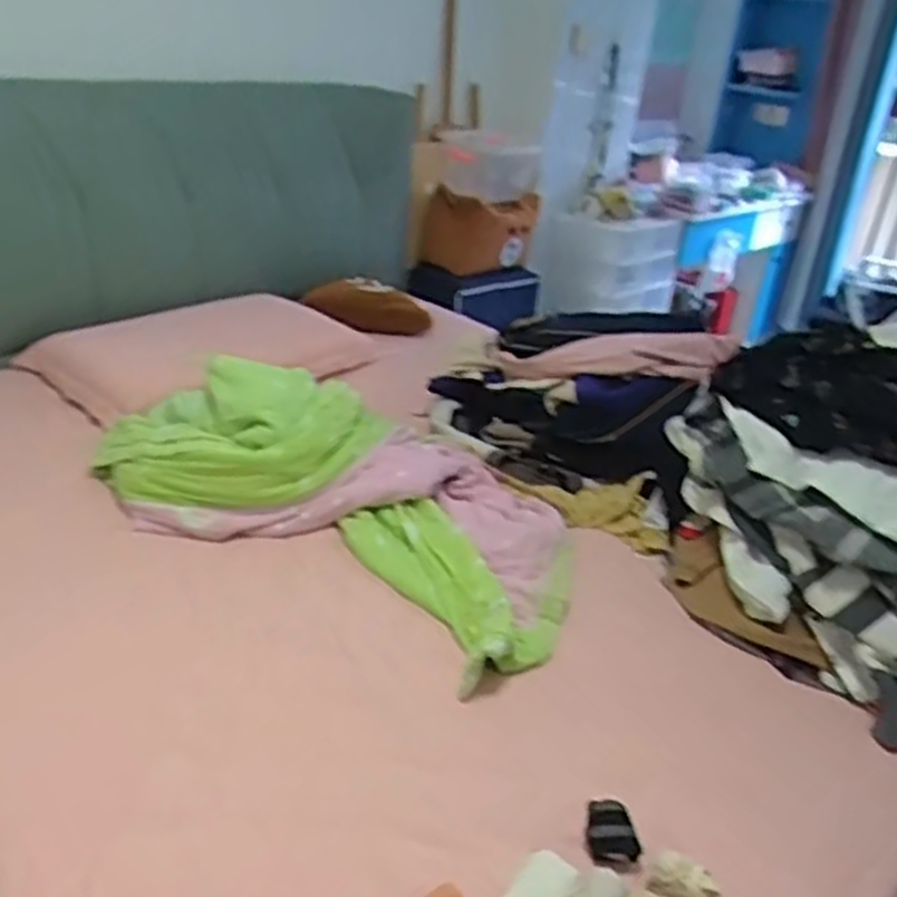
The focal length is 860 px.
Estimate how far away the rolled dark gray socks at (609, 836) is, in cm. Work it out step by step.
Endpoints: (613, 798), (613, 866)
True size ~ 8.0 cm
Apparent size = 866 - 798 = 68 px
Distance = focal length * true size / apparent size = 860 * 8.0 / 68 = 101.2 cm
